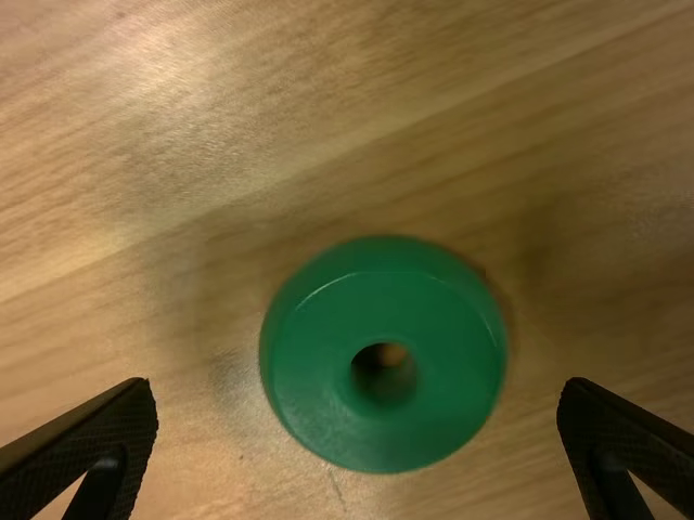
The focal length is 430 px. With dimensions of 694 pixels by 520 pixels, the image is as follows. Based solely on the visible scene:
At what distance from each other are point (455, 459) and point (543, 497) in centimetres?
3.0

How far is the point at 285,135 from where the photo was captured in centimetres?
9.8

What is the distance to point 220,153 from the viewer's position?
3.89 inches

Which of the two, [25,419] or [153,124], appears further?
[25,419]

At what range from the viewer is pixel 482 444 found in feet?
0.393

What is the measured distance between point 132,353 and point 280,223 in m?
0.054

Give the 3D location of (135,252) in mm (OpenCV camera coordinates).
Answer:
(-54, -1, 105)

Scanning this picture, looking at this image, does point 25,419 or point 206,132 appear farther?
point 25,419

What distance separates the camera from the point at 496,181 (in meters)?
0.101

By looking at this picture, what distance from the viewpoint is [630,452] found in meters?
0.063

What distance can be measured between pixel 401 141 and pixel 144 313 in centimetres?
7.8

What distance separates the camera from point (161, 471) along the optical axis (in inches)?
4.85

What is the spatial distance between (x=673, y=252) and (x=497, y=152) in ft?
0.172

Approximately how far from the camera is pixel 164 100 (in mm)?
96

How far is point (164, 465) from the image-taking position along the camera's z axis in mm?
123

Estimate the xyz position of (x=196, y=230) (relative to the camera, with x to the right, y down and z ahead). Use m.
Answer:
(-0.038, -0.007, 0.104)
